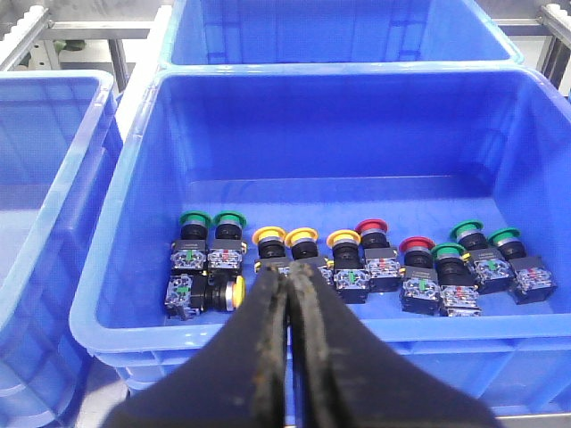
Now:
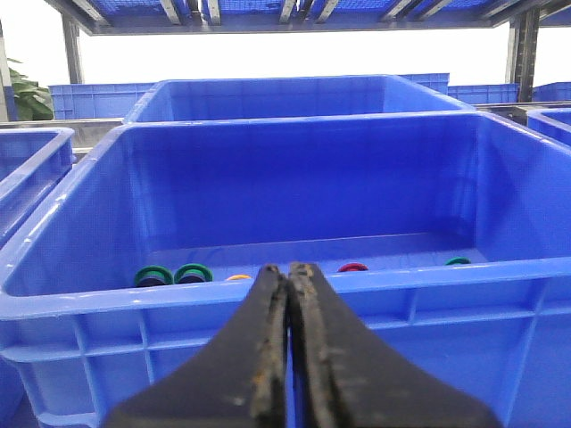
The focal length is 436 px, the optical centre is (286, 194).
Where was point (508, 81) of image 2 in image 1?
out of view
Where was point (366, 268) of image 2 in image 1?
[384, 224]
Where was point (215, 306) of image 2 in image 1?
hidden
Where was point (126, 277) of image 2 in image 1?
[172, 222]
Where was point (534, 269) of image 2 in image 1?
[521, 327]
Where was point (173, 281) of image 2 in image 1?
[213, 227]
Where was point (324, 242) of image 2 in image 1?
[349, 180]
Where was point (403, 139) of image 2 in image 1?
[441, 93]
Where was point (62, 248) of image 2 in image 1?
[126, 243]
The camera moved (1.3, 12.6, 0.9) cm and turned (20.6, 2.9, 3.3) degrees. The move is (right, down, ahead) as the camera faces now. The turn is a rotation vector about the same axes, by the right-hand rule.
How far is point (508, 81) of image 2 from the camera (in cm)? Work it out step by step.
Same point in image 1: out of view, so can't triangulate
Depth ≈ 210.0 cm
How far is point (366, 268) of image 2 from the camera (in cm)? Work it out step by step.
Same point in image 1: (384, 224)
Lens distortion: small
Corrected for the turn = (384, 224) rotated by (-20.6, -2.9, -3.3) degrees = (375, 386)
Parallax in y = 386 - 268 = 118 px
Pixels from centre = 386 - 194 = 192 px
Depth = (focal length × move down - pixels from centre × move ahead) / parallax = (436 × 12.6 - 192 × 0.9) / 118 = (5493.6 - 172.8) / 118 = 5320.8 / 118 = 45.1 cm
